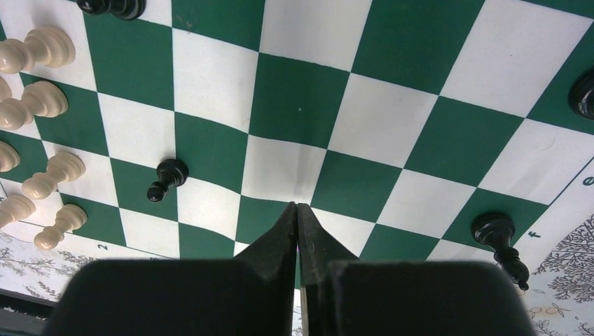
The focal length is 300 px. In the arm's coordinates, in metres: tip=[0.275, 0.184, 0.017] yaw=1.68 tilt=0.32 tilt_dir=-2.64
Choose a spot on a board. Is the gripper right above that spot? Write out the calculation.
Board: at (376, 110)
Where the gripper would land: (300, 195)
Error right in the picture ≈ 0.033 m
Error up in the picture ≈ 0.048 m
Picture right, in the arm's axes = (cos(yaw), sin(yaw)) = (cos(1.68), sin(1.68)) = (-0.109, 0.994)
Picture up, in the arm's axes = (-sin(yaw), cos(yaw)) = (-0.994, -0.109)
Move = error right × picture right + error up × picture up = 0.033 × (-0.109, 0.994) + 0.048 × (-0.994, -0.109) = (-0.051, 0.028) m
Goal = tip + move = (0.275, 0.184) + (-0.051, 0.028) = (0.224, 0.212) m
Length of the move = √((-0.051)² + 0.028²) = 0.058 m
Lined up (within 0.02 m)? 0.058 ≥ 0.02, so no
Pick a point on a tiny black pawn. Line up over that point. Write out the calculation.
Tiny black pawn: at (580, 98)
Where the gripper would land: (300, 195)
Error right in the picture ≈ 0.106 m
Error up in the picture ≈ 0.057 m
Picture right, in the arm's axes = (cos(yaw), sin(yaw)) = (cos(1.68), sin(1.68)) = (-0.109, 0.994)
Picture up, in the arm's axes = (-sin(yaw), cos(yaw)) = (-0.994, -0.109)
Move = error right × picture right + error up × picture up = 0.106 × (-0.109, 0.994) + 0.057 × (-0.994, -0.109) = (-0.068, 0.099) m
Goal = tip + move = (0.275, 0.184) + (-0.068, 0.099) = (0.207, 0.283) m
Length of the move = √((-0.068)² + 0.099²) = 0.120 m
Lined up before the move (within 0.02 m)? 0.120 ≥ 0.02, so no
